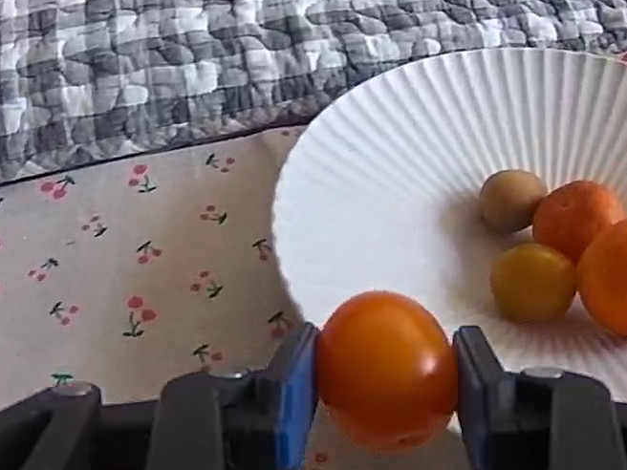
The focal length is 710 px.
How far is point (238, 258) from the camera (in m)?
0.284
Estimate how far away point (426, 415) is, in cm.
13.2
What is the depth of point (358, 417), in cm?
13.3
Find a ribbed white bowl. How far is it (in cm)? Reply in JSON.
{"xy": [417, 143], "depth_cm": 30.2}
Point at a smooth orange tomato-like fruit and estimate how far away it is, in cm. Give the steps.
Pixel: (385, 370)
Opposite edges: (387, 292), (387, 450)
Apparent size = 450 - 292 = 158 px
Real size ≈ 3.2 cm
Distance from the camera = focal length · real size / apparent size = 710 · 3.2 / 158 = 14.4 cm
